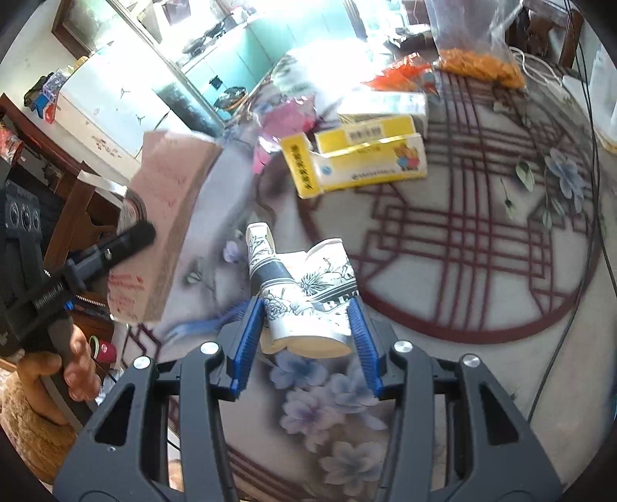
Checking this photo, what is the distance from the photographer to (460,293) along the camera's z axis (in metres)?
0.169

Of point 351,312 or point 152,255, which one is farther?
point 152,255

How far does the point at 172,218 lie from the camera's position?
0.475 feet

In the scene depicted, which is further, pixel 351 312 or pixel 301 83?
pixel 301 83

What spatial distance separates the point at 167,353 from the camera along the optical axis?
0.264 metres

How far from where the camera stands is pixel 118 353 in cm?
30.6

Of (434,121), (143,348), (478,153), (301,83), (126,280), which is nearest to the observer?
(126,280)

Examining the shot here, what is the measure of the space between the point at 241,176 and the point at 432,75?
1.061ft

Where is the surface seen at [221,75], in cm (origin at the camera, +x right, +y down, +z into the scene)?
(-82.1, -159.0, 174.6)

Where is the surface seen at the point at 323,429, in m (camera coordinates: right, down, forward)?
(0.014, 0.167, 0.162)

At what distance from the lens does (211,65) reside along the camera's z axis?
63.31 inches

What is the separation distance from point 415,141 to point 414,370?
213mm

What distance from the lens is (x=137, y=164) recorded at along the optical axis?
4.375 feet

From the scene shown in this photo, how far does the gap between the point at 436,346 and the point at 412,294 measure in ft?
0.169

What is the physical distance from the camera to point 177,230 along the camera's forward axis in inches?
5.93

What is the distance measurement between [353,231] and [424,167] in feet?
0.332

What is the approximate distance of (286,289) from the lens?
0.371 feet

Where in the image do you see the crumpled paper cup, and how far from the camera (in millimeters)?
(304, 301), 109 millimeters
